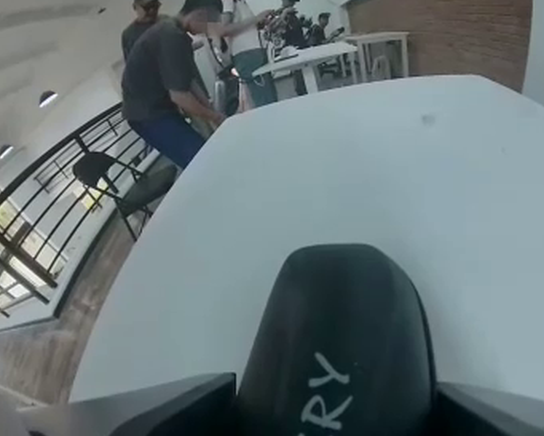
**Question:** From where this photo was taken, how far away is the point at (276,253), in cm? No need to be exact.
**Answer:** roughly 18 cm

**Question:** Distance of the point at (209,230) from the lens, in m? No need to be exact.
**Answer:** roughly 0.24 m

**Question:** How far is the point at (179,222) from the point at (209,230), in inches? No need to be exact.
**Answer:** roughly 2 in

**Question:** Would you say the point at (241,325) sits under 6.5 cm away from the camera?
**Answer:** no

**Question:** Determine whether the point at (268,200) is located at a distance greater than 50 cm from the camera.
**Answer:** no

